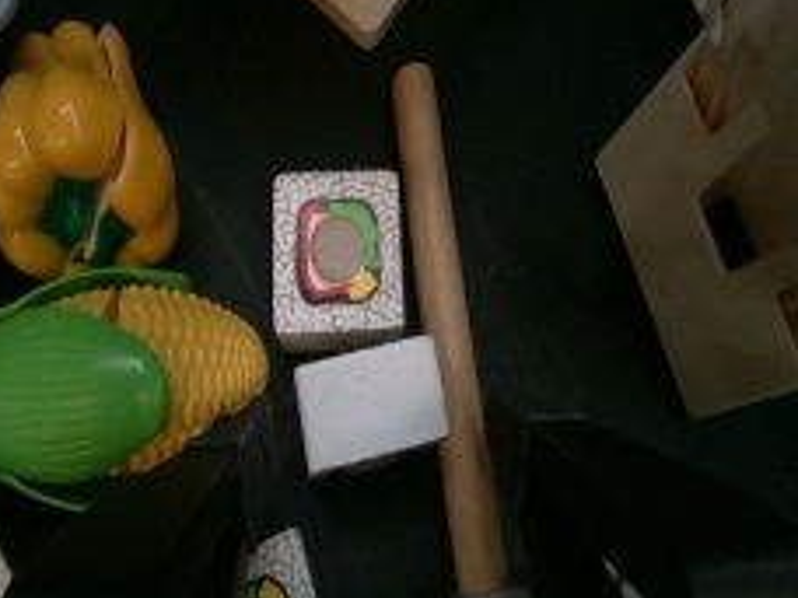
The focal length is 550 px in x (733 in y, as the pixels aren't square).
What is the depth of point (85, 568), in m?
0.075
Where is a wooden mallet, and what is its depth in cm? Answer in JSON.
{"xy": [446, 323], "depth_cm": 16.7}
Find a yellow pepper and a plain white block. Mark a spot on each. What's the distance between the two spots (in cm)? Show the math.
Yellow pepper: at (71, 141), depth ≈ 13.8 cm
Plain white block: at (369, 410), depth ≈ 14.0 cm
Gap across the image ≈ 9.1 cm
Depth gap = 14.0 − 13.8 = 0.2 cm
Distance = √(gap across the image² + depth gap²) = √(9.1² + 0.2²) = 9.1 cm
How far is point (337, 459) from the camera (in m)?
0.138
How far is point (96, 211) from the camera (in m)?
0.149
